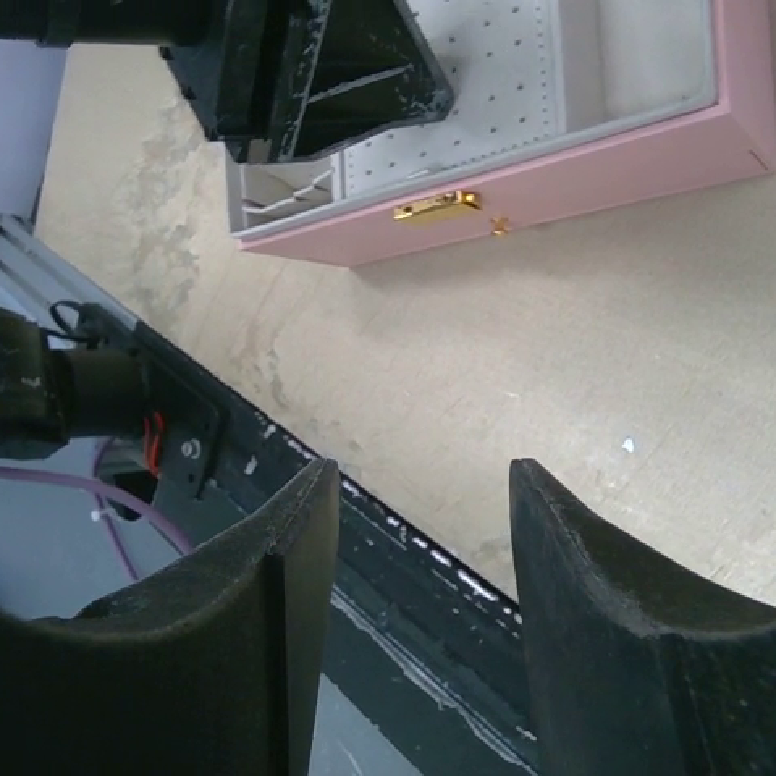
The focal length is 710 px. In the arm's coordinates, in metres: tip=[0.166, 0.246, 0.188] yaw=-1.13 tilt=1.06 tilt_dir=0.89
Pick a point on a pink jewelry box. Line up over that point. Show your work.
Pink jewelry box: at (615, 89)
Spot straight below the gripper: (689, 440)
Offset right in the image ≈ -0.011 m
Offset up in the image ≈ 0.132 m
Image right, in the arm's axes = (cos(yaw), sin(yaw)) = (cos(-1.13), sin(-1.13)) = (0.427, -0.904)
Image up, in the arm's axes = (-sin(yaw), cos(yaw)) = (0.904, 0.427)
Move = offset right × image right + offset up × image up = -0.011 × (0.427, -0.904) + 0.132 × (0.904, 0.427) = (0.115, 0.066) m
Goal = tip + move = (0.166, 0.246) + (0.115, 0.066) = (0.281, 0.312) m
Distance to move = √(0.115² + 0.066²) = 0.133 m
Lined up already (within 0.02 m)? 0.133 ≥ 0.02, so no
